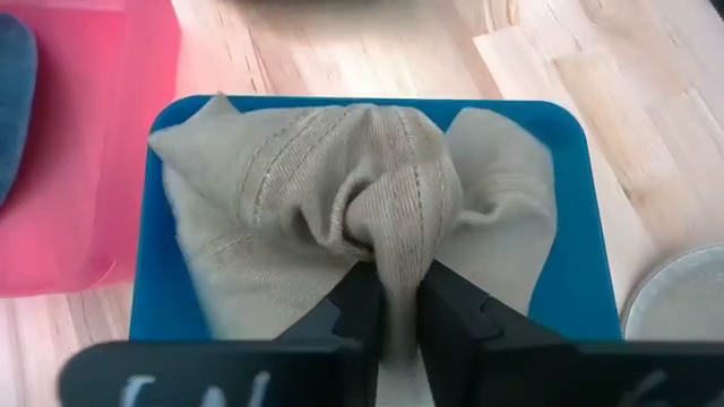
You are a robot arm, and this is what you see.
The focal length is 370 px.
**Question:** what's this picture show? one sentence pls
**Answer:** A black gripper is pinching a beige cloth over a blue tray on a light wooden surface, with a pink container to the left.

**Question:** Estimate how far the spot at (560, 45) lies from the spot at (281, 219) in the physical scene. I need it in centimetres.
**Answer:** About 25.8 cm.

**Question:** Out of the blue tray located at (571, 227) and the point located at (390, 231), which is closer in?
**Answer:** Should be the point located at (390, 231).

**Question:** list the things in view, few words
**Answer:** beige cloth, blue tray, pink bin, black gripper, wooden surface, part of a round grey object

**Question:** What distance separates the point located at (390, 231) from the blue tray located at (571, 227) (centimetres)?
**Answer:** Around 11.7 cm, point to point.

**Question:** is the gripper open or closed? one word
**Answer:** closed

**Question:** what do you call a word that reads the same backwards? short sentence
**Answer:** A word that reads the same backwards is called a palindrome.

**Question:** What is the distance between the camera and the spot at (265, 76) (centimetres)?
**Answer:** About 23.2 cm.

